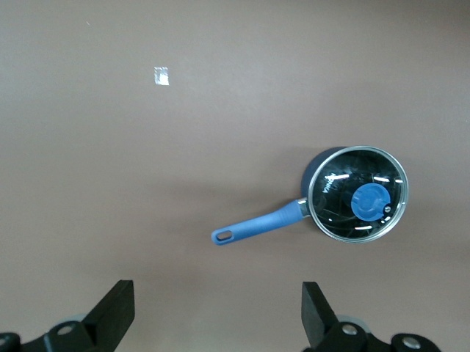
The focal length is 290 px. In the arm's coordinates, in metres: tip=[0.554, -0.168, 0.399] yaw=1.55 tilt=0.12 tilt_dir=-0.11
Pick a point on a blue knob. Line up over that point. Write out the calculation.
Blue knob: at (369, 201)
Spot straight below the gripper: (234, 168)
Offset right in the image ≈ 0.214 m
Offset up in the image ≈ -0.034 m
Image right, in the arm's axes = (cos(yaw), sin(yaw)) = (cos(1.55), sin(1.55)) = (0.021, 1.000)
Image up, in the arm's axes = (-sin(yaw), cos(yaw)) = (-1.000, 0.021)
Move = offset right × image right + offset up × image up = 0.214 × (0.021, 1.000) + (-0.034) × (-1.000, 0.021) = (0.038, 0.213) m
Target = tip + move = (0.554, -0.168) + (0.038, 0.213) = (0.592, 0.045) m
Length of the move = √(0.038² + 0.213²) = 0.216 m
Lined up before moving (within 0.02 m)? 0.216 ≥ 0.02, so no
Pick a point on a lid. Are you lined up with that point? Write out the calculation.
Lid: at (358, 191)
Spot straight below the gripper: (234, 168)
Offset right in the image ≈ 0.194 m
Offset up in the image ≈ -0.017 m
Image right, in the arm's axes = (cos(yaw), sin(yaw)) = (cos(1.55), sin(1.55)) = (0.021, 1.000)
Image up, in the arm's axes = (-sin(yaw), cos(yaw)) = (-1.000, 0.021)
Move = offset right × image right + offset up × image up = 0.194 × (0.021, 1.000) + (-0.017) × (-1.000, 0.021) = (0.021, 0.194) m
Target = tip + move = (0.554, -0.168) + (0.021, 0.194) = (0.575, 0.026) m
Length of the move = √(0.021² + 0.194²) = 0.195 m
Lined up (within 0.02 m)? 0.195 ≥ 0.02, so no
